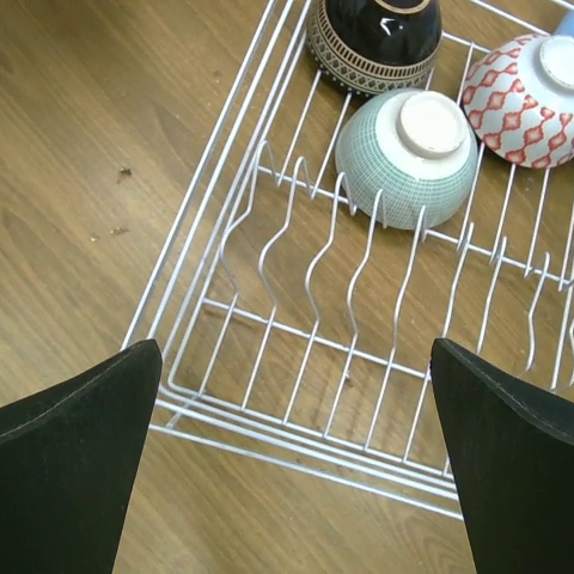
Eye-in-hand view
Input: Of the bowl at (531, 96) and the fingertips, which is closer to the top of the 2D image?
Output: the bowl at (531, 96)
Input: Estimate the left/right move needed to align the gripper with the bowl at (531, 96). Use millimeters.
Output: 176 mm to the right
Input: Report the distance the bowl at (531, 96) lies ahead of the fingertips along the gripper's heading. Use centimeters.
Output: 26 cm
